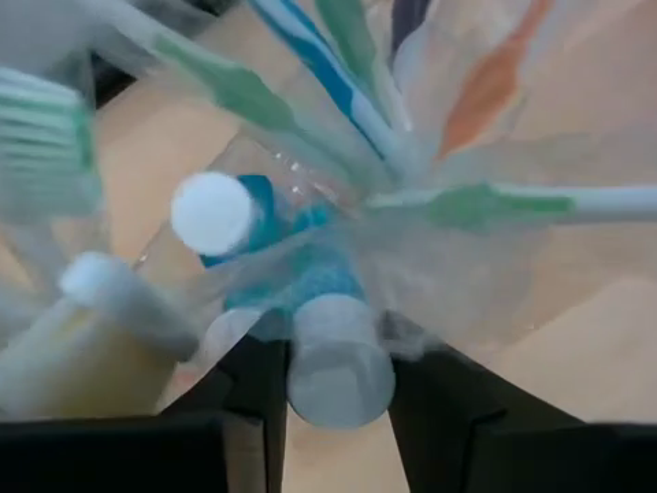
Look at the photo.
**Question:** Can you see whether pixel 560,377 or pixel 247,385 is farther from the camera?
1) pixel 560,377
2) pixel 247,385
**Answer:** 1

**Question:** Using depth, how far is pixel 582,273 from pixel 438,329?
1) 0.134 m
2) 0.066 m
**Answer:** 2

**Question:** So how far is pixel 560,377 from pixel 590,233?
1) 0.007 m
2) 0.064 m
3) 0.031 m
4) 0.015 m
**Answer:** 2

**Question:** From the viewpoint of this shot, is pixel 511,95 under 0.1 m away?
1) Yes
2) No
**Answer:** 2

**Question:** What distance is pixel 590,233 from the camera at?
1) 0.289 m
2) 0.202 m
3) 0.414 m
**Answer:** 2

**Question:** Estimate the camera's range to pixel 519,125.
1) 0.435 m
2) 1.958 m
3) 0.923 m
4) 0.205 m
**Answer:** 4

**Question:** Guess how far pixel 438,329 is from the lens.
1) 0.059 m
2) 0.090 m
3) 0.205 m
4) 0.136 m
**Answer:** 3

